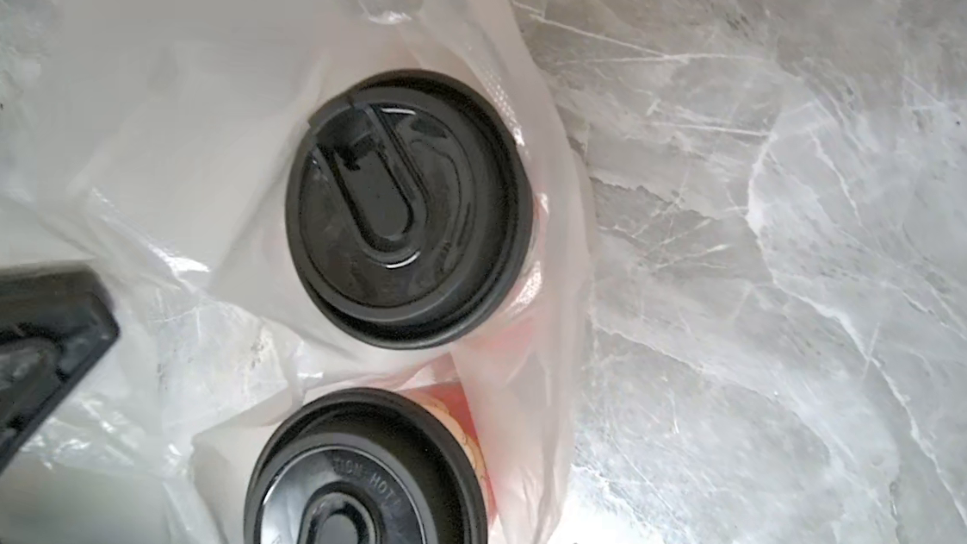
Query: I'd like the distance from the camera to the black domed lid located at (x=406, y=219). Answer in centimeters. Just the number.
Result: 19
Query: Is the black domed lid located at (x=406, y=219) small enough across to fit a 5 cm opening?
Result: no
